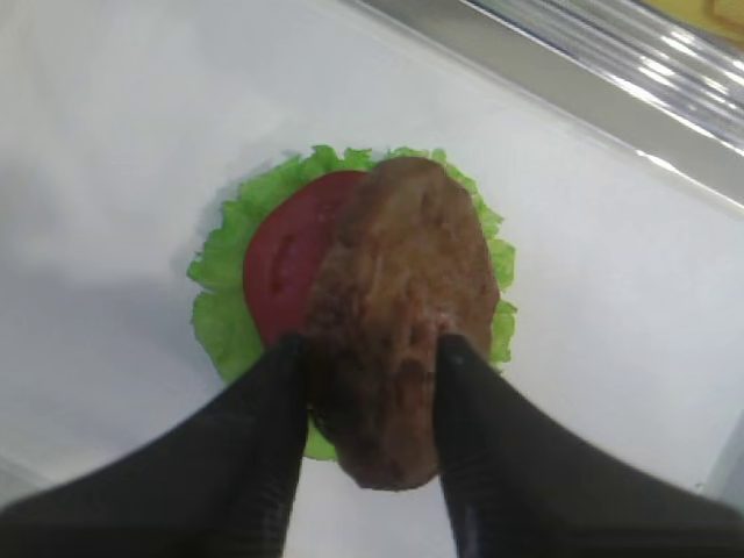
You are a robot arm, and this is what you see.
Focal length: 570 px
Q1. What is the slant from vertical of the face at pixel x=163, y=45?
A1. Around 90 deg.

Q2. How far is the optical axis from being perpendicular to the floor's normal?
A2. Around 84 deg.

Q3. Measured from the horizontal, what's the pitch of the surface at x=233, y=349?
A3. Around 8 deg.

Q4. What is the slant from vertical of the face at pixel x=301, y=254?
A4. Around 89 deg.

